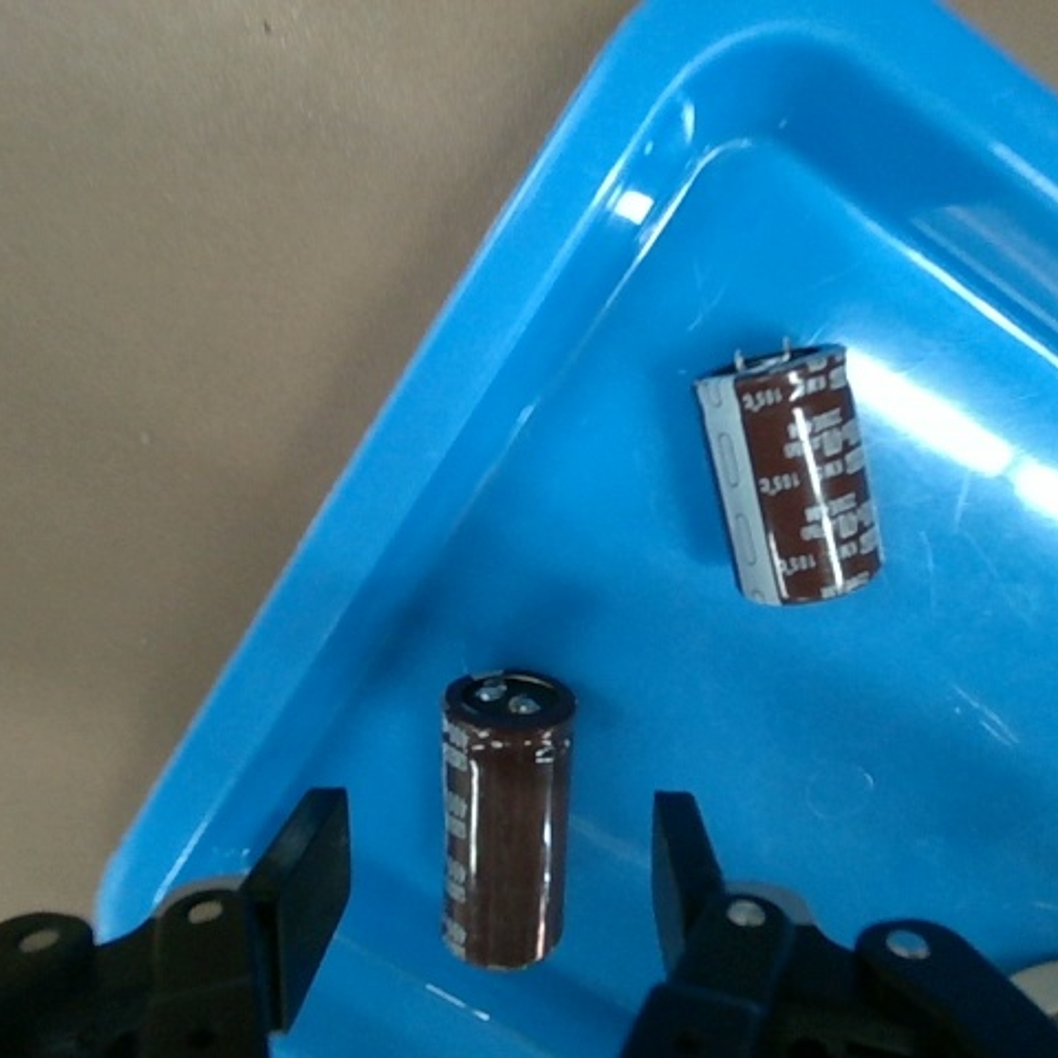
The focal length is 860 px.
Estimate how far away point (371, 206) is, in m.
0.177
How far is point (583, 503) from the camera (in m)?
0.190
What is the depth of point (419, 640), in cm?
19.9
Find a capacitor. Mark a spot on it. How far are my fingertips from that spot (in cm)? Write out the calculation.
Where the fingertips would meet: pixel (497, 861), depth ≈ 16.4 cm
Capacitor: pixel (501, 818), depth ≈ 17.4 cm
Forward = object depth - fingertip depth = 17.4 - 16.4 = 1.0 cm
Right of the fingertips ≈ 0.0 cm
Down from the fingertips ≈ -0.5 cm
Total distance = √(forward² + right² + down²) = √(1.0² + 0.0² + (-0.5)²) = 1.1 cm
